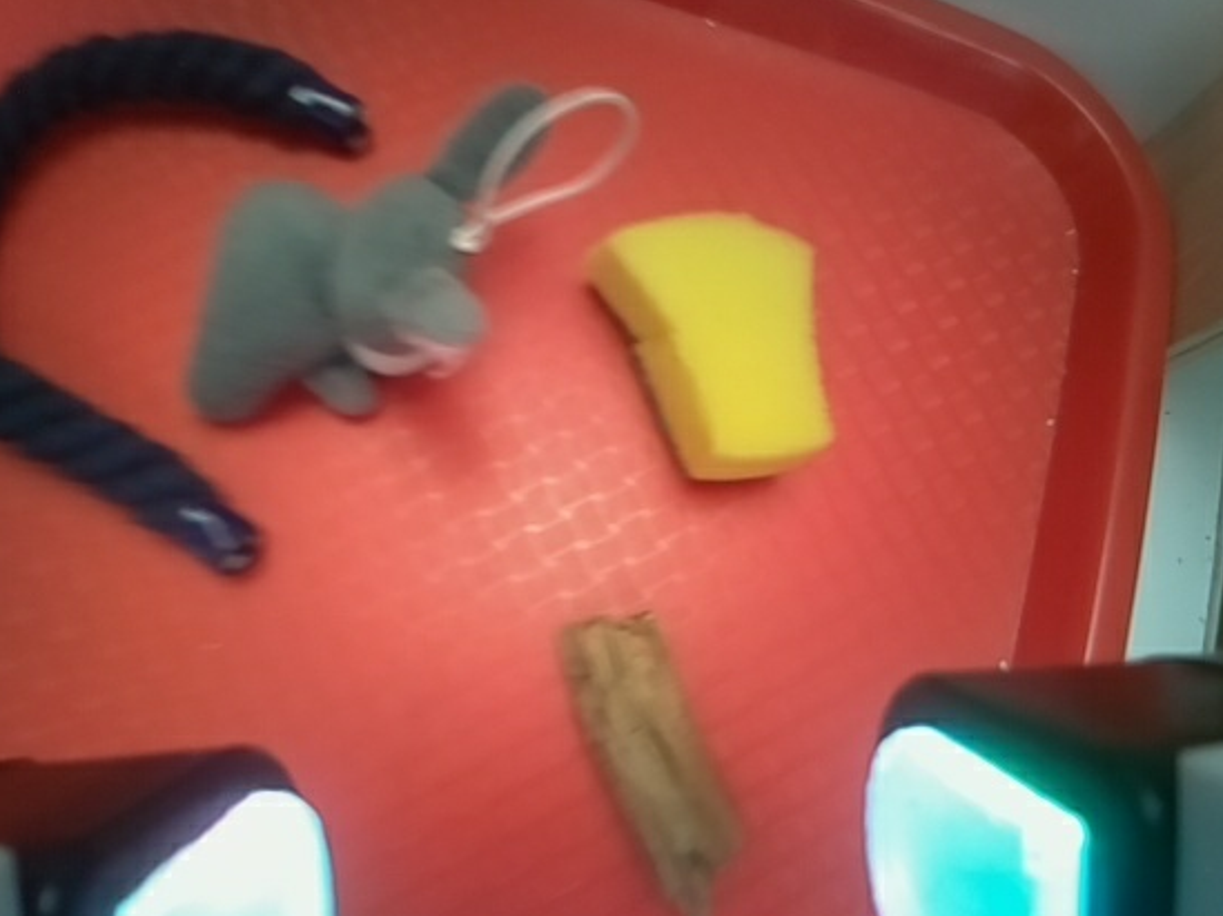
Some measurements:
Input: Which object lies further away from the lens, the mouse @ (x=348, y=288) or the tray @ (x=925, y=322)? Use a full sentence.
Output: In terms of distance to the camera, between the mouse @ (x=348, y=288) and the tray @ (x=925, y=322) the larger belongs to the tray.
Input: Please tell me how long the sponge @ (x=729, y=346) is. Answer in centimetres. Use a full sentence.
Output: The span of the sponge @ (x=729, y=346) along its longest direction is 5.5 cm.
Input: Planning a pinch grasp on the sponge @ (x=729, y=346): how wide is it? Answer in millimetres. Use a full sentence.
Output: Edge to edge, the sponge @ (x=729, y=346) spans 38 mm.
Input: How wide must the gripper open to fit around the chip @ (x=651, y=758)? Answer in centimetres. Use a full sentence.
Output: For the chip @ (x=651, y=758), the width is 2.1 cm.
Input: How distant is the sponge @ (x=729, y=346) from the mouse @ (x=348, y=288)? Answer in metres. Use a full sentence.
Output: The 3D distance between the mouse @ (x=348, y=288) and the sponge @ (x=729, y=346) comes to 0.073 m.
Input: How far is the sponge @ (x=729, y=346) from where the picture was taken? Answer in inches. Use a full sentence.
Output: The distance from the camera to the sponge @ (x=729, y=346) is 5.7 in.
